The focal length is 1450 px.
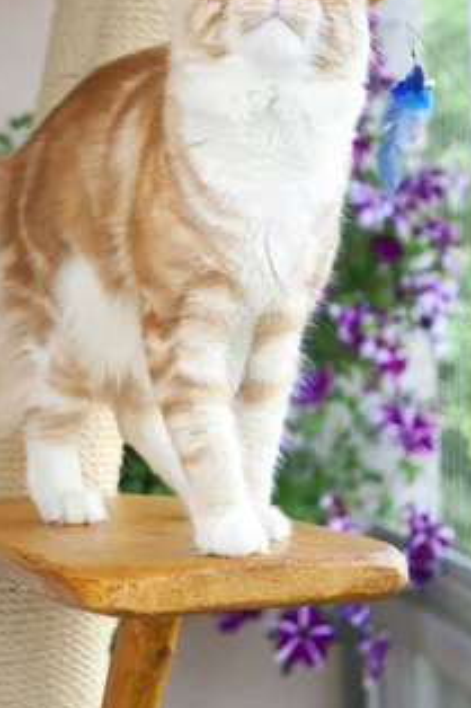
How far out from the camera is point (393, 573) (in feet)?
2.97

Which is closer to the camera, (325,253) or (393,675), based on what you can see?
(325,253)

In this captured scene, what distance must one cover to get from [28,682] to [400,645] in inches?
48.2

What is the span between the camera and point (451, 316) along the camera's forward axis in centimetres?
223

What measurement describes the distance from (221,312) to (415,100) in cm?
22

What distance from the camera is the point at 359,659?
8.35 feet

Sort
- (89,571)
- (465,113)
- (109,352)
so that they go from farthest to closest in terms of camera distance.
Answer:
1. (465,113)
2. (109,352)
3. (89,571)

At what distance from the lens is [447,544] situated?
213cm

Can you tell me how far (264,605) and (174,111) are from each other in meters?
0.32

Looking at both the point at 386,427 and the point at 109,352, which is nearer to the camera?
the point at 109,352

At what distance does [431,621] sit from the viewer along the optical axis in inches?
87.1

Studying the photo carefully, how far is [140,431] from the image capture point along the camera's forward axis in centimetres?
111

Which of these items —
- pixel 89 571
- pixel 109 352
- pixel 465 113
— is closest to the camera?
pixel 89 571

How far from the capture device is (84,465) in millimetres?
1258

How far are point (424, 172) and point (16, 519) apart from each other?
48.1 inches

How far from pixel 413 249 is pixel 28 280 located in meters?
1.19

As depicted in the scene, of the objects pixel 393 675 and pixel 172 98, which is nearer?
pixel 172 98

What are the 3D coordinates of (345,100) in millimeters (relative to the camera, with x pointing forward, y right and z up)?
(928, 71, 162)

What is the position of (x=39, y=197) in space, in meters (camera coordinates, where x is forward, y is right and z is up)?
(1.05, -0.14, 0.11)

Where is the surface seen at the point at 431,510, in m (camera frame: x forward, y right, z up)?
(2.31, 0.31, -0.24)

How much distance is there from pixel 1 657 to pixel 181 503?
0.23 meters

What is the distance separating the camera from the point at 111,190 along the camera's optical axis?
999 mm

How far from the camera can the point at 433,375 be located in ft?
8.10
